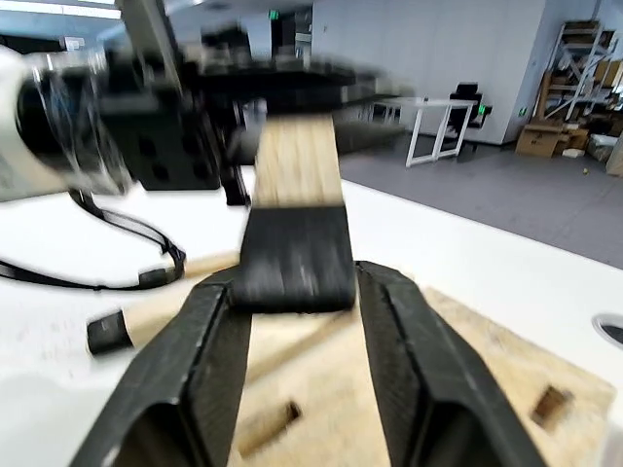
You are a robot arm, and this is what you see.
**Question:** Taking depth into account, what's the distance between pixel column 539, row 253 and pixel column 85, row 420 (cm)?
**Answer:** 49.5

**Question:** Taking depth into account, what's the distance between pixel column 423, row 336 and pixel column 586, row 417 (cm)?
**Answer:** 19.4

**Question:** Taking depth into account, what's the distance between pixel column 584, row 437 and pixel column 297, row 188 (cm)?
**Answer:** 21.1

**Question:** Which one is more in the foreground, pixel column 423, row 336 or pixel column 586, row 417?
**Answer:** pixel column 423, row 336

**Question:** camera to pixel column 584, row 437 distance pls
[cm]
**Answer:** 16.0

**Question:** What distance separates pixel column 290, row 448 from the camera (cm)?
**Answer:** 15.1

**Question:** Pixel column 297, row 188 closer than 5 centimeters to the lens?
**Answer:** nope

